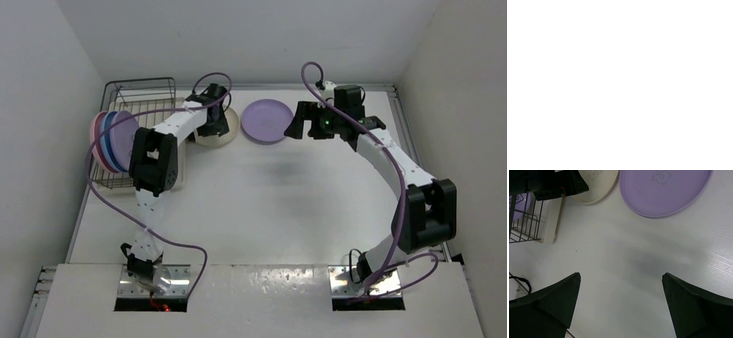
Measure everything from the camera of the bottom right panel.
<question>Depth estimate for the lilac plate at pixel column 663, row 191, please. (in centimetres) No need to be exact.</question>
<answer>31</answer>
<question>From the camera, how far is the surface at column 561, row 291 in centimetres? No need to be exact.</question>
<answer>10</answer>
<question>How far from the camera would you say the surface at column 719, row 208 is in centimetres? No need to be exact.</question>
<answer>26</answer>
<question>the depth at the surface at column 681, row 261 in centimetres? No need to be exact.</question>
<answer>29</answer>
